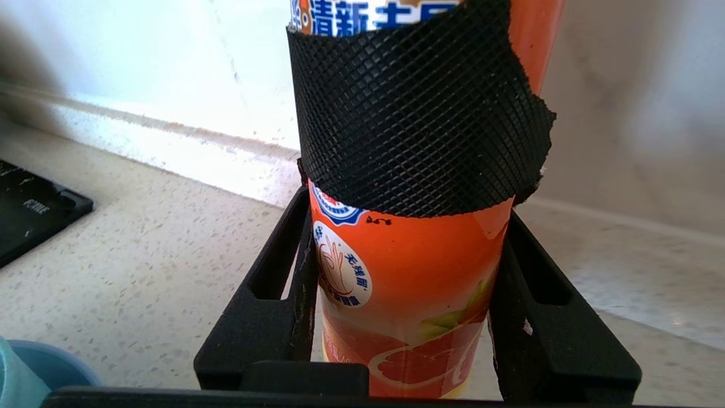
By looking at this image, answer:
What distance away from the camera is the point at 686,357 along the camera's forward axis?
0.501 ft

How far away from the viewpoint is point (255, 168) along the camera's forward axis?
0.816ft

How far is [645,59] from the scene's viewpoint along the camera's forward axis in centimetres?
11.7

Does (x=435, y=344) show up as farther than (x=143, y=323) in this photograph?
No

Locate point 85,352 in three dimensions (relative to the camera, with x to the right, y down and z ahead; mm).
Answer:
(-141, 73, 185)

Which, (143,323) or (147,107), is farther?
(147,107)

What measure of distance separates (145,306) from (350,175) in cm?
18.7

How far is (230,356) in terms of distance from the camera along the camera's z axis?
71 mm

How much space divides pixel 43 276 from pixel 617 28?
32.2 cm

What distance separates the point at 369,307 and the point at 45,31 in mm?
391

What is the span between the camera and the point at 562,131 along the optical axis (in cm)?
14.5

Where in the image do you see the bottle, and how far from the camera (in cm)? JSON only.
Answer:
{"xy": [408, 283], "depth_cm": 8.6}

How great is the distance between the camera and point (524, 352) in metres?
0.081

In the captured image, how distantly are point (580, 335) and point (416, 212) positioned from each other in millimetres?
43

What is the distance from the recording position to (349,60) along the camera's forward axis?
6.4cm

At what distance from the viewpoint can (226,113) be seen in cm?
25.0

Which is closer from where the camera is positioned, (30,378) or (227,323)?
(227,323)

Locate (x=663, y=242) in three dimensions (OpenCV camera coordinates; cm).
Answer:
(12.2, 1.4, 14.8)
